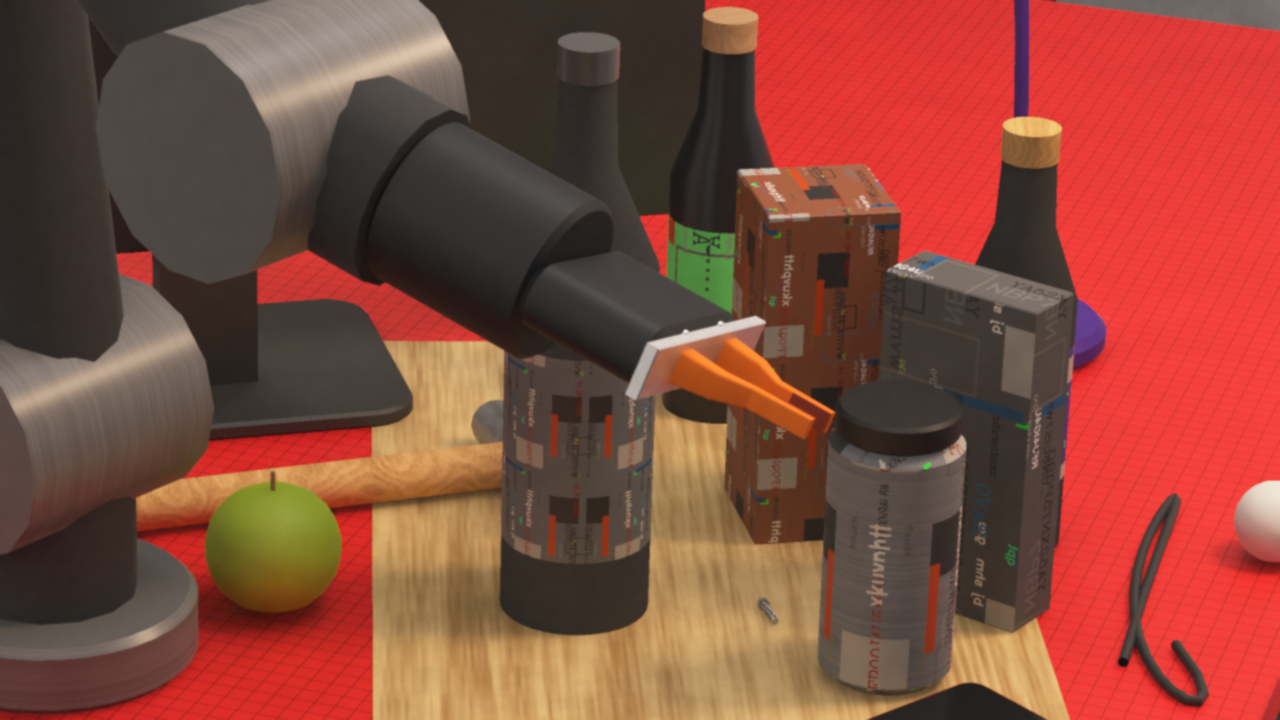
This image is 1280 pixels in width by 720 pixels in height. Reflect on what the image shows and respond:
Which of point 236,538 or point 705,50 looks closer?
point 236,538

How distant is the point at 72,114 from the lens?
6.318ft

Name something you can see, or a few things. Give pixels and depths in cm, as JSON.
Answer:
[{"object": "box", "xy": [812, 330], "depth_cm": 213.7}]

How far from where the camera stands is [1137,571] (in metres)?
2.153

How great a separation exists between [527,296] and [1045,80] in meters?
1.256

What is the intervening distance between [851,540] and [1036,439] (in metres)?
0.123

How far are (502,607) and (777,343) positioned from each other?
19.8 centimetres

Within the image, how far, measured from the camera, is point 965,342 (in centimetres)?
205.6

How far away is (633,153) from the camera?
7.777ft

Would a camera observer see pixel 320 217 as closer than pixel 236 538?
Yes

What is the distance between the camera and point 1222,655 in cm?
208.0

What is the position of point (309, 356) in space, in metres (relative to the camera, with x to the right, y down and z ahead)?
(-0.189, -0.002, 2.369)

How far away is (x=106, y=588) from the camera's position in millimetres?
2002

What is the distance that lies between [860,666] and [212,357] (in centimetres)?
48.4

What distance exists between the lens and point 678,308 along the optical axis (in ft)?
5.580

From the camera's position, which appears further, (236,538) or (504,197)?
(236,538)

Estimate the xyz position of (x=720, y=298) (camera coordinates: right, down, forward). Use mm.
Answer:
(45, -34, 2293)

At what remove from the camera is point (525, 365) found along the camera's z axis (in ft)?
6.665
